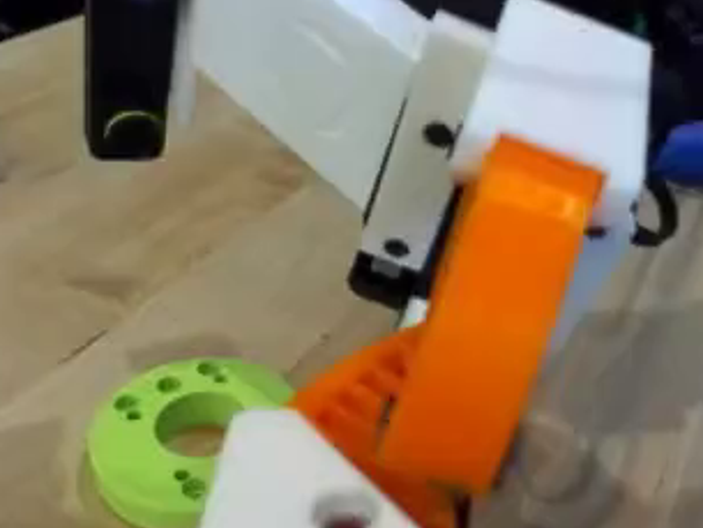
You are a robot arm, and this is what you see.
The segment joining the surface at <164, 432> and the surface at <286, 459> has a length of 9.5 inches.
The distance between the lens and the surface at <310, 91> is 10.0 inches.
The distance from the camera to the surface at <286, 459> is 5.6 inches.
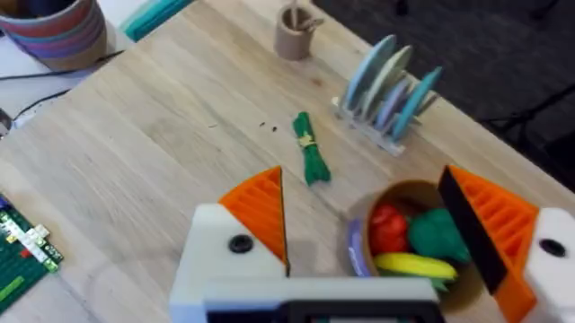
The segment joining the surface at <118, 289> and the surface at <109, 236> has a length of 2.5 inches.
The distance between the lens and the surface at <118, 289> is 14.8 inches.
The distance from the camera to the surface at <199, 110> is 18.5 inches.
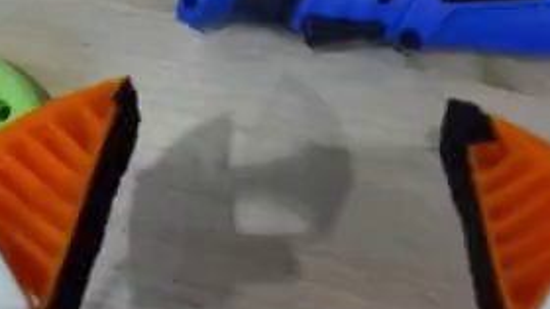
The segment joining the surface at <319, 111> and the surface at <203, 308> has a length of 3.9 inches.
The distance between the lens and the surface at <185, 233> is 12.6 inches.
The distance from the camera to the surface at <203, 308> is 12.5 inches.
